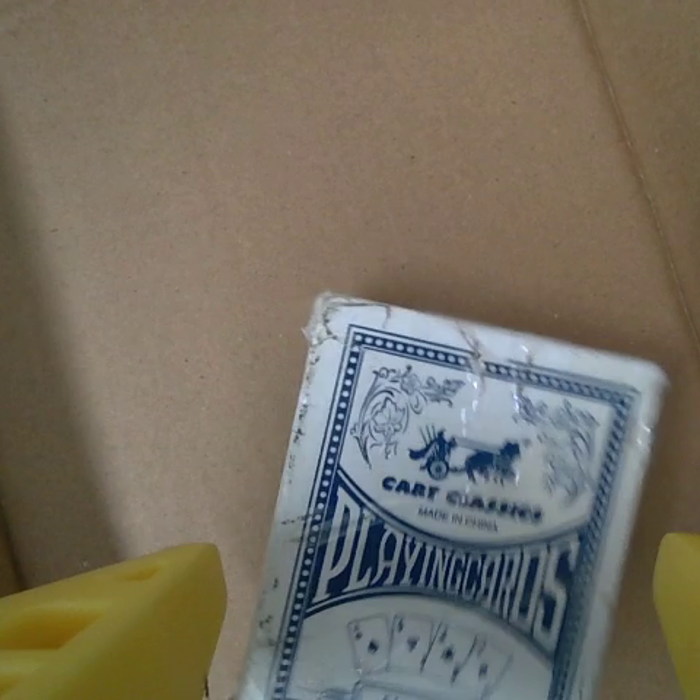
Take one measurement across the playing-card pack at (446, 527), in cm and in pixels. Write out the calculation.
Real size ≈ 6.3 cm
Endpoints: (279, 495), (623, 561)
Size in pixels = √((623 - 279)² + (561 - 495)²) = 350 px
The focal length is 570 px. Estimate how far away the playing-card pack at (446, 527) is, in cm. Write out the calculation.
Depth = focal length × real size / size in pixels = 570 × 6.3 / 350 = 10.3 cm
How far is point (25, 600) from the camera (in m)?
0.07
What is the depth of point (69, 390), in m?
0.12
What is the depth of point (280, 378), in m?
0.13
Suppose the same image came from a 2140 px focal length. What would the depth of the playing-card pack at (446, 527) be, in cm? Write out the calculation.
Depth = focal length × real size / size in pixels = 2140 × 6.3 / 350 = 38.5 cm
